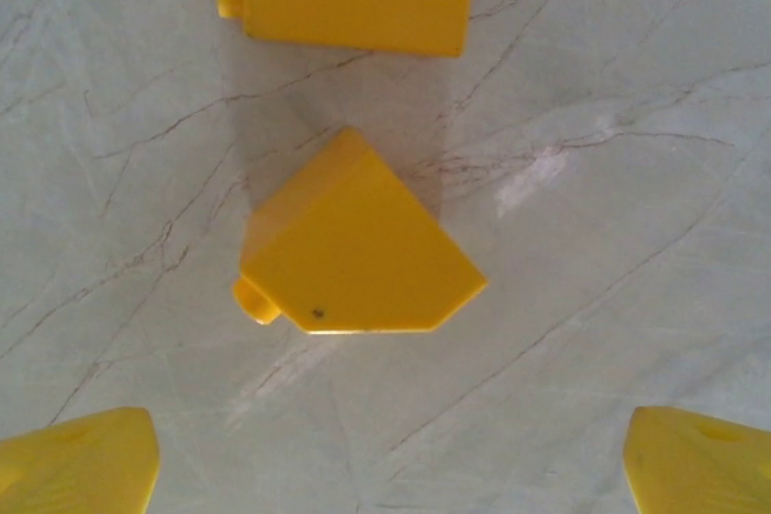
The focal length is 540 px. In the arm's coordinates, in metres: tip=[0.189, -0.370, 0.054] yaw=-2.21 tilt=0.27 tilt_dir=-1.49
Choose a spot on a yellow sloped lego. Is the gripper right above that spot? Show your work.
Yellow sloped lego: at (352, 246)
Going straight down, the gripper lands at: (359, 341)
Error right in the picture ≈ -0.006 m
Error up in the picture ≈ 0.034 m
Picture right, in the arm's axes = (cos(yaw), sin(yaw)) = (cos(-2.21), sin(-2.21)) = (-0.597, -0.803)
Picture up, in the arm's axes = (-sin(yaw), cos(yaw)) = (0.803, -0.597)
Move = error right × picture right + error up × picture up = -0.006 × (-0.597, -0.803) + 0.034 × (0.803, -0.597) = (0.031, -0.015) m
Target = tip + move = (0.189, -0.370) + (0.031, -0.015) = (0.220, -0.385) m
Distance to move = √(0.031² + (-0.015)²) = 0.034 m
Lined up (within 0.02 m)? 0.034 ≥ 0.02, so no
